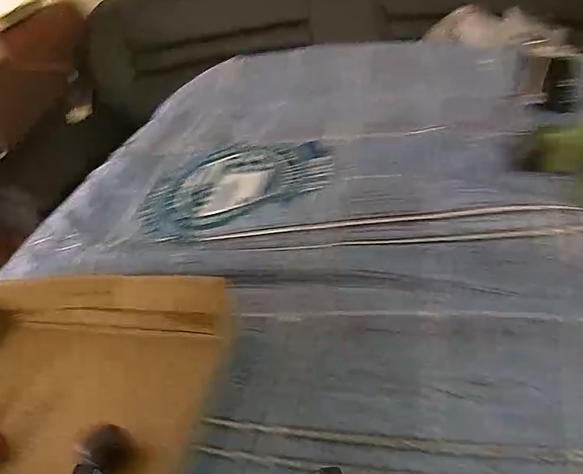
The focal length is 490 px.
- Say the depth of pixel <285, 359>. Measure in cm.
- 23.8 cm.
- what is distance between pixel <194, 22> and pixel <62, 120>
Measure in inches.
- 21.0 in.
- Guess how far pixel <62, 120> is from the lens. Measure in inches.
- 56.9 in.
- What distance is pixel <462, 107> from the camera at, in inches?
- 16.6 in.
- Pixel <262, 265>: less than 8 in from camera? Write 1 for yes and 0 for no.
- 0
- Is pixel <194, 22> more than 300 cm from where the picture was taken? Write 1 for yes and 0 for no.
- 0
